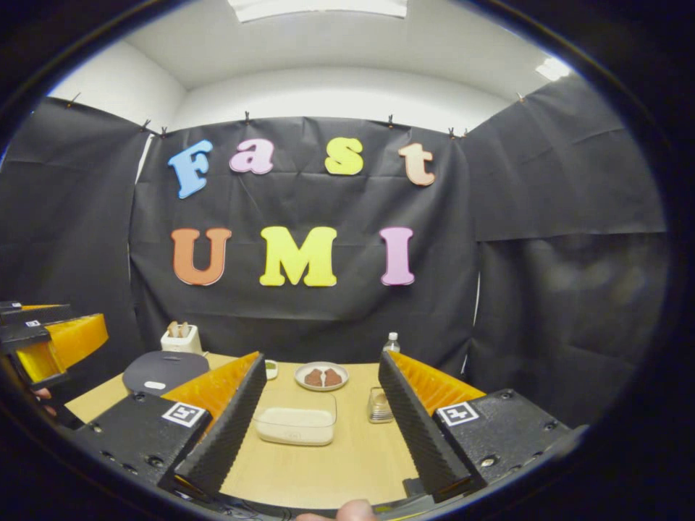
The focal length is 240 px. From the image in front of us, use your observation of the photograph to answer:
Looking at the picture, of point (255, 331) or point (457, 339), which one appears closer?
point (255, 331)

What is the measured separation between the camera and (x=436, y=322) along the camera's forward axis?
1106 mm

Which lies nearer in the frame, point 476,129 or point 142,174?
point 142,174

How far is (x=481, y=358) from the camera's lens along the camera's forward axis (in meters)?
0.980

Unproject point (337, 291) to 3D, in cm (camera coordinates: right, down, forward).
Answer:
(-4.4, 16.7, 108.0)

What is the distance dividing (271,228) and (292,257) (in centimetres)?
18.9

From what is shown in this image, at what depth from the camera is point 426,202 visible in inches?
46.59

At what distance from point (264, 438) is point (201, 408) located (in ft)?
1.706

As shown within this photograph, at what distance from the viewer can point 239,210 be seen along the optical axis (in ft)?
3.292

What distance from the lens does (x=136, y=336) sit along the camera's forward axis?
0.738m

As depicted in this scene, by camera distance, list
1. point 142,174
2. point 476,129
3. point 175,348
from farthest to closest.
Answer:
point 476,129 > point 142,174 > point 175,348

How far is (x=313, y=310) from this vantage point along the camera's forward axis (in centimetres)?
105.1

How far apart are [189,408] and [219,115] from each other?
155.4 cm

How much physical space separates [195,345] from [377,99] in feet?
6.445

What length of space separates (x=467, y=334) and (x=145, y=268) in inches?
66.91

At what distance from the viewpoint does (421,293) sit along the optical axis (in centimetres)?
112.6

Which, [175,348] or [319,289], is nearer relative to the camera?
[175,348]

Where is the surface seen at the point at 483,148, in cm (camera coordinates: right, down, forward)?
(85.9, -76.8, 108.4)

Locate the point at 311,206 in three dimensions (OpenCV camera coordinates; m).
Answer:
(-0.170, -0.300, 1.100)

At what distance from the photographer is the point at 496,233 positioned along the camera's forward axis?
3.402 ft

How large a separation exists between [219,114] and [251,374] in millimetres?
1539

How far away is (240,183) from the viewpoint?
1012 mm

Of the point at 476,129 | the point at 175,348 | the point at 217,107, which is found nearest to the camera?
the point at 175,348
